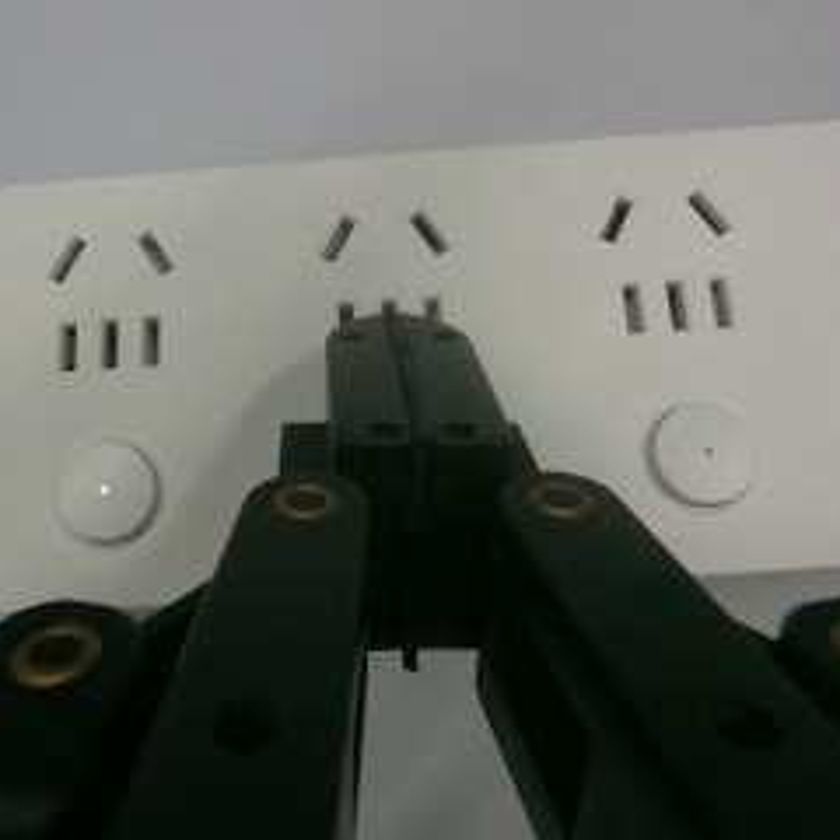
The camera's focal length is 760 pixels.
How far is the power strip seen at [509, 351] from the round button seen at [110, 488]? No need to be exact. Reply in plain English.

Measured in 3D, the distance from the power strip seen at [509, 351] to the round button seen at [110, 488] is 6cm.

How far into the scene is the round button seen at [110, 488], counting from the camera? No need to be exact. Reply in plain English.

The range from the camera to the round button seen at [110, 488] is 11cm.

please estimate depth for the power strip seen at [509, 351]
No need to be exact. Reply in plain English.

Looking through the camera, the power strip seen at [509, 351] is about 11cm away.

